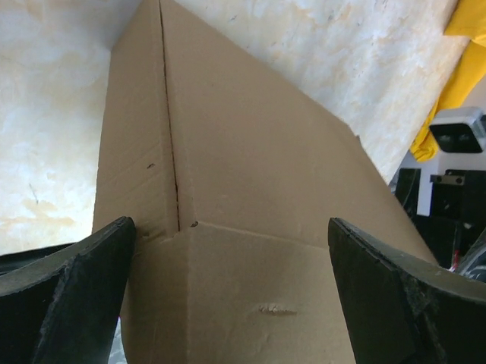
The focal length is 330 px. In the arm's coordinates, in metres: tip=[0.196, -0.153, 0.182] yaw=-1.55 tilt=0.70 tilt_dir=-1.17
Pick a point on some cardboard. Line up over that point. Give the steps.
Cardboard: pixel (235, 166)
Going straight down, the gripper lands at: (232, 224)
Error right in the image: about 0.016 m
Error up in the image: about 0.016 m
Image right, in the arm's axes = (cos(yaw), sin(yaw)) = (cos(-1.55), sin(-1.55)) = (0.021, -1.000)
Image up, in the arm's axes = (-sin(yaw), cos(yaw)) = (1.000, 0.021)
Move = error right * image right + error up * image up = 0.016 * (0.021, -1.000) + 0.016 * (1.000, 0.021) = (0.016, -0.016) m
New position = tip + move = (0.196, -0.153) + (0.016, -0.016) = (0.212, -0.169) m
Distance to move = sqrt(0.016^2 + (-0.016)^2) = 0.023 m
Lined up to begin with (within 0.02 m)? 0.023 >= 0.02, so no
